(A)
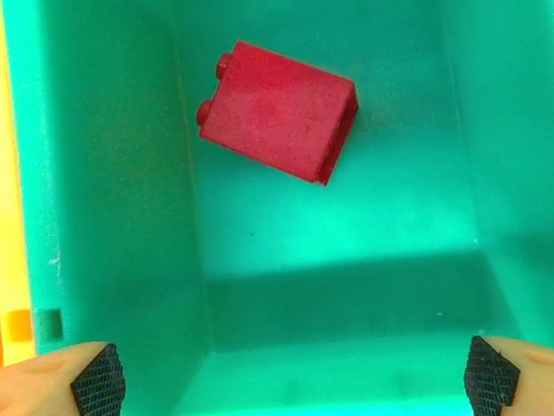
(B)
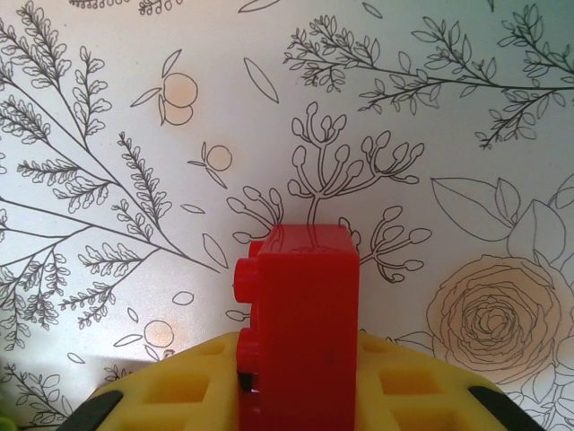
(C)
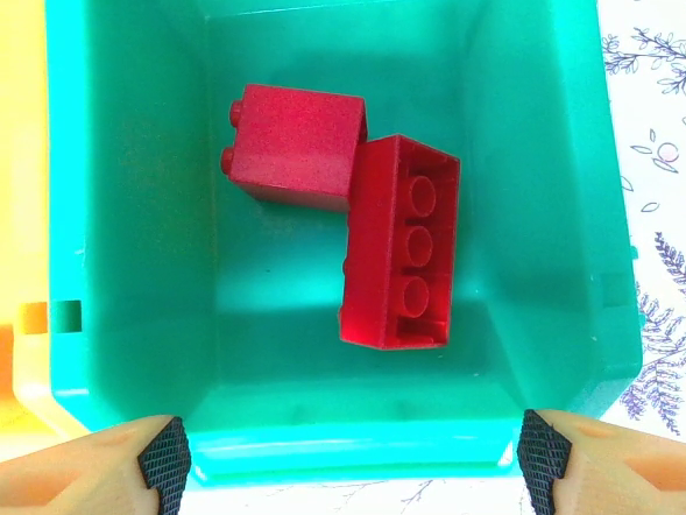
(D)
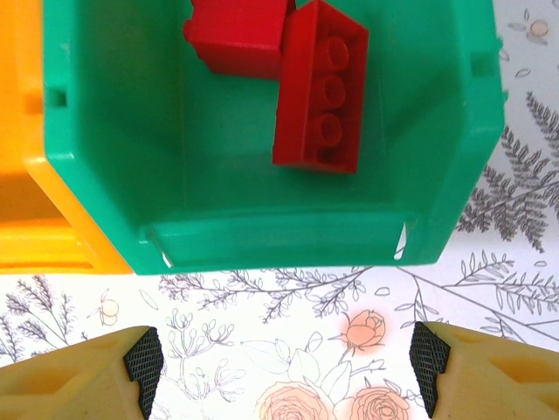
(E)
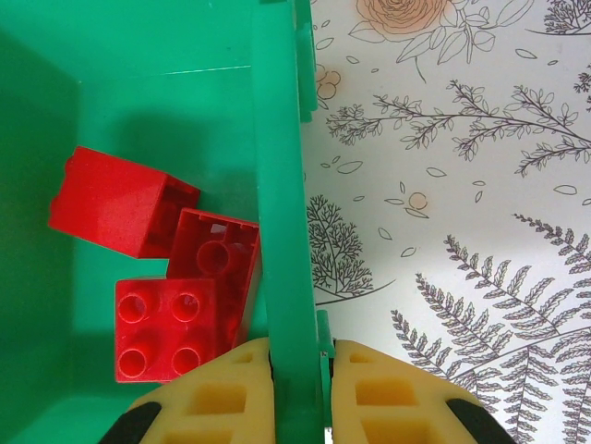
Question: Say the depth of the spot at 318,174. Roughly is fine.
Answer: The camera is 0.16 m from the spot at 318,174.

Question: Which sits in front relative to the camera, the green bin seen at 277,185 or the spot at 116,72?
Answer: The green bin seen at 277,185 is nearer.

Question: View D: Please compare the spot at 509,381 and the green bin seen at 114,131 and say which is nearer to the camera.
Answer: Going with the spot at 509,381.

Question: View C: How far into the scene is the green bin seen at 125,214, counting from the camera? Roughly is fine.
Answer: About 0.11 m.

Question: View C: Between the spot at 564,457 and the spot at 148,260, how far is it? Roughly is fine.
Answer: It comes to 0.11 m.

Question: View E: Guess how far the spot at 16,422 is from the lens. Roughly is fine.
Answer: The depth is 0.13 m.

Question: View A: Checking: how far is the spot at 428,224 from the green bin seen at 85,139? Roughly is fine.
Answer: Straight line: 0.11 m.

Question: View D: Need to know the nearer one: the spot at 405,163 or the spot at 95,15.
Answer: That would be the spot at 95,15.

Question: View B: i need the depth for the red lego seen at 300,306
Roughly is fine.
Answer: 0.07 m or so.

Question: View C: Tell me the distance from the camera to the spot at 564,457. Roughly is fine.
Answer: Estimated at 0.08 m.

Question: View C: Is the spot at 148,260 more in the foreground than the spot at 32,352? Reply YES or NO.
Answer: NO.

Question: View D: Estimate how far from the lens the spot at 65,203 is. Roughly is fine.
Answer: It's 0.11 m away.

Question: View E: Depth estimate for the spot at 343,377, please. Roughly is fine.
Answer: Maybe 0.07 m.

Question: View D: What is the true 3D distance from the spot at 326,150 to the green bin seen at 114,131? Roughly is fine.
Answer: Best guess: 0.08 m.

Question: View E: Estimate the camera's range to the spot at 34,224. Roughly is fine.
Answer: The depth is 0.14 m.

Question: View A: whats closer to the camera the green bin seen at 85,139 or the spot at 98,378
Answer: Should be the spot at 98,378.

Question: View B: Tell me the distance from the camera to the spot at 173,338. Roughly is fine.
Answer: The camera is 0.10 m from the spot at 173,338.

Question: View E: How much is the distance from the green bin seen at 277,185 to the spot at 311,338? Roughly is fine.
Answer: approx 0.03 m

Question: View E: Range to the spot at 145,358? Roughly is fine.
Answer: Maybe 0.11 m.

